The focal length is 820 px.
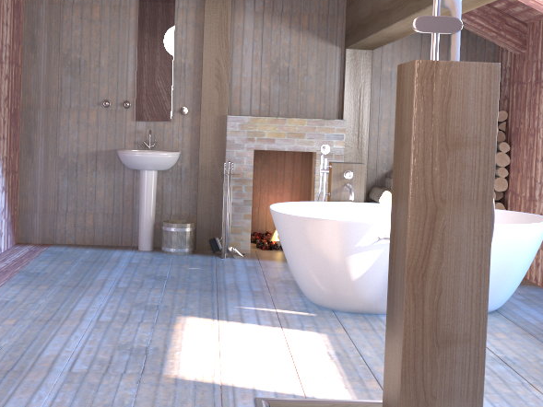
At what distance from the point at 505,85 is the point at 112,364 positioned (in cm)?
505

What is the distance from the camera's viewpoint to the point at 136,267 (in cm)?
683

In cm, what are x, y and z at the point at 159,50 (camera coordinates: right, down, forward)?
(-107, -146, 769)

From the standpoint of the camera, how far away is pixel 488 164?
2487 mm

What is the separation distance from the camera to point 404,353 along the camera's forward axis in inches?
99.7

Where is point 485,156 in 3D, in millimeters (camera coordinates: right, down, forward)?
(643, -142, 2484)

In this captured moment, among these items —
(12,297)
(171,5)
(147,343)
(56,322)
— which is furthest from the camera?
(171,5)

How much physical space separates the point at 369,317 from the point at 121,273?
215cm

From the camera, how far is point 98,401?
3674 mm

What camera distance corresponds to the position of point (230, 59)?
307 inches

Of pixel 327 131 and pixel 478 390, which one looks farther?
pixel 327 131

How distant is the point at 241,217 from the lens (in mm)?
7743

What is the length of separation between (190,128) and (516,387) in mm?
4471

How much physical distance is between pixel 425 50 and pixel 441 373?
5.82 meters

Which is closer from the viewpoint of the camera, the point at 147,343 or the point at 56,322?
the point at 147,343

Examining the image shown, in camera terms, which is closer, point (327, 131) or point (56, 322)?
point (56, 322)

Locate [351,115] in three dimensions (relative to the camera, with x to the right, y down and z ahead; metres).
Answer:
(0.77, -0.85, 7.84)

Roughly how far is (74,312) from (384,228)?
2.05m

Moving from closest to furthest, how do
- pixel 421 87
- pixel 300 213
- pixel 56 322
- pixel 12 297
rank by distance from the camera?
1. pixel 421 87
2. pixel 56 322
3. pixel 12 297
4. pixel 300 213

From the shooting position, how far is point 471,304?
2530 millimetres

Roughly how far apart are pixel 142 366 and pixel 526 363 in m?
2.09

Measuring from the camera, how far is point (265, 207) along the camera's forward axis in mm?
9148

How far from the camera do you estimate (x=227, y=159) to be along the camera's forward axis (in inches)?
302
